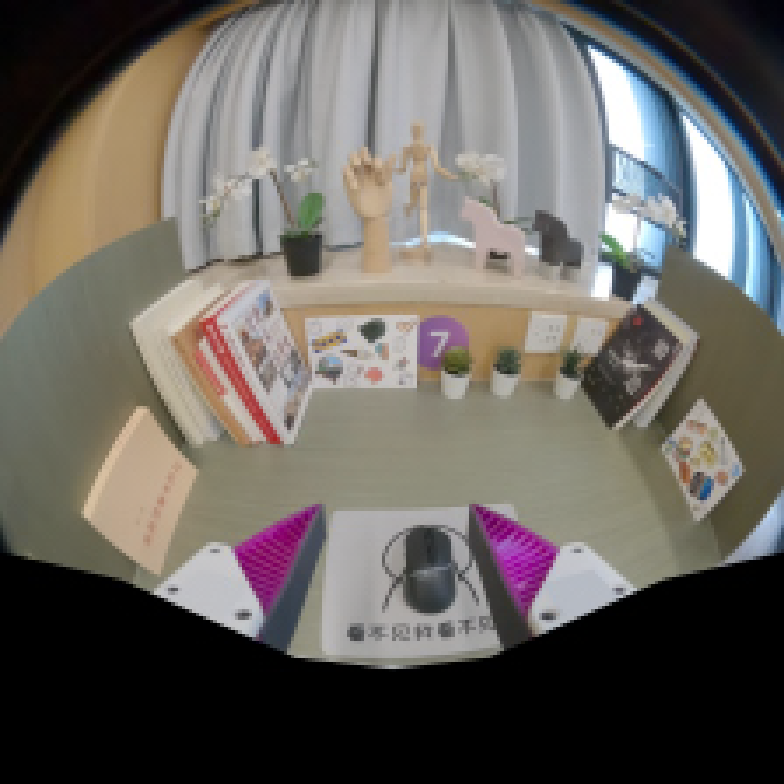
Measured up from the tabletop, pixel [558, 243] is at 297mm.
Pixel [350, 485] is 0mm above the tabletop.
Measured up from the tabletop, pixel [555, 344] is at 96mm.
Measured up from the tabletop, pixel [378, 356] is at 67mm.
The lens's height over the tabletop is 375mm.
